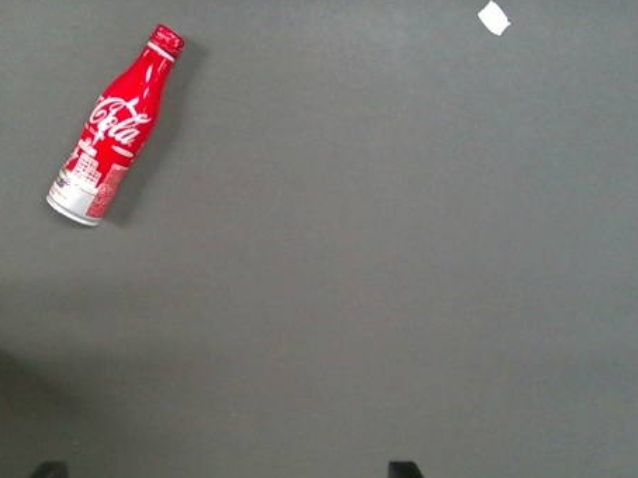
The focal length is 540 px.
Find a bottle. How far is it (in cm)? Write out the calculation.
Pixel: (117, 130)
Edge pixels: (67, 217), (172, 31)
Apparent size = sqrt((172 - 67)^2 + (217 - 31)^2) = 214 px
True size ≈ 18.7 cm
Depth = focal length * true size / apparent size = 540 * 18.7 / 214 = 47.2 cm
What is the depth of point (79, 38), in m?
0.495
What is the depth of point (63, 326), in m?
0.570
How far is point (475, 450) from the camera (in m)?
0.623
